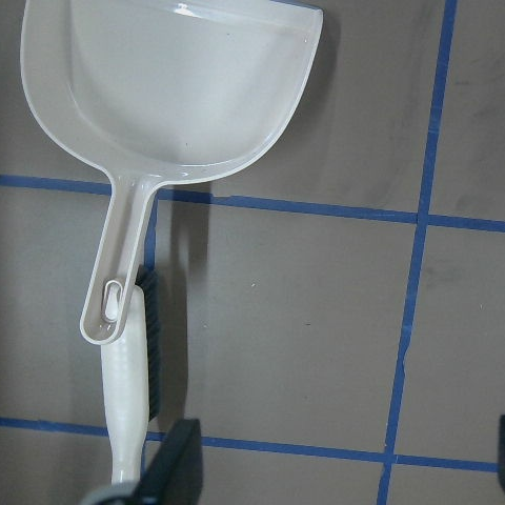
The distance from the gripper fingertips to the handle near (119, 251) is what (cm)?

27.7

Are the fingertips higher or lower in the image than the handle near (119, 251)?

lower

